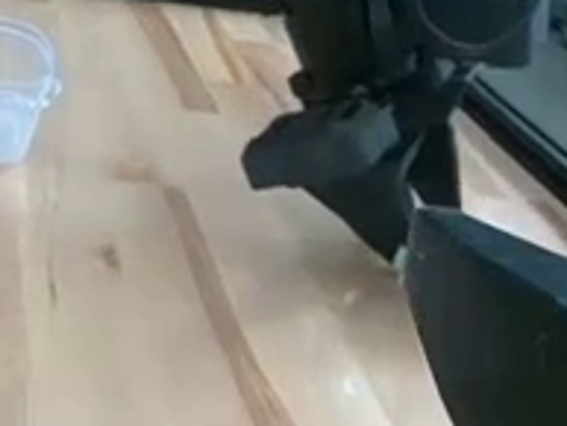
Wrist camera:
In this image, which is closer: the surface at (562,30) or the surface at (136,95)?
surface at (136,95)
Is the surface at (165,7) more in the foreground than the surface at (439,27)? Answer yes or no.
No
Would you say the surface at (4,406) is behind the surface at (565,383), depth-wise, from the camera's view? Answer yes or no.
Yes
How far back from the lens is the surface at (215,230)? I need it in cm.
46.5
